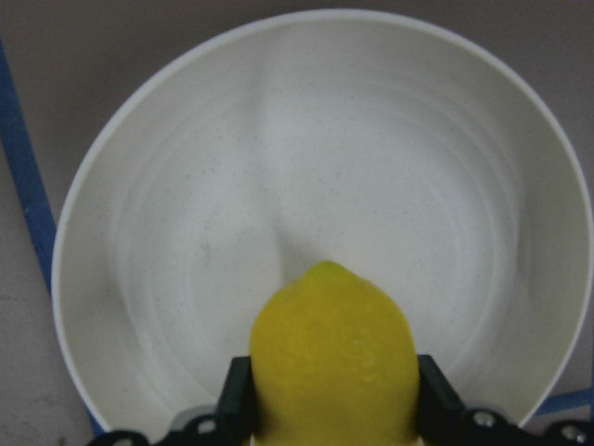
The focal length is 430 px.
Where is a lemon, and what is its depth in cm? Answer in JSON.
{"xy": [335, 366], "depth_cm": 12.7}
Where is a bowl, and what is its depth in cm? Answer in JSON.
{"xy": [364, 139], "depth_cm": 16.5}
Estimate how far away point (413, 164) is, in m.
0.17
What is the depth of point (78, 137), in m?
0.16
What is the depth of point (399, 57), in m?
0.15
